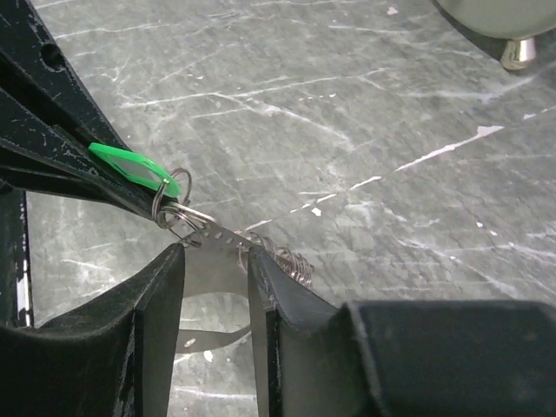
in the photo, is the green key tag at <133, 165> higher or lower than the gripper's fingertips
In the photo, the green key tag at <133, 165> appears higher than the gripper's fingertips.
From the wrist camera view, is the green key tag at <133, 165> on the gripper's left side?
yes
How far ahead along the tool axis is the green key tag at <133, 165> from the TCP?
Projected onto the approach axis, the distance from the fingertips to the green key tag at <133, 165> comes to 2.3 cm.
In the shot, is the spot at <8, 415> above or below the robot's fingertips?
In the shot, the spot at <8, 415> is below the robot's fingertips.
